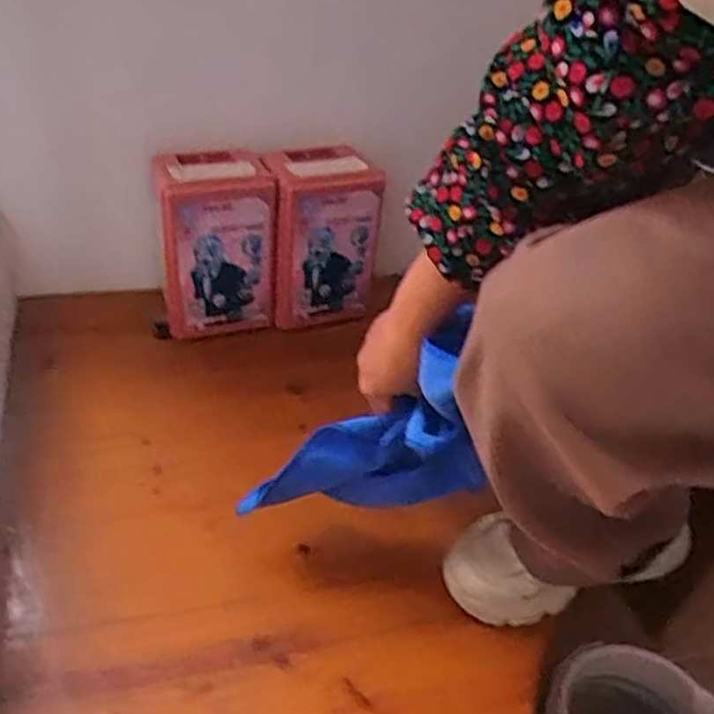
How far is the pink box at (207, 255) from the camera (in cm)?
91.4
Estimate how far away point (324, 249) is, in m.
0.877
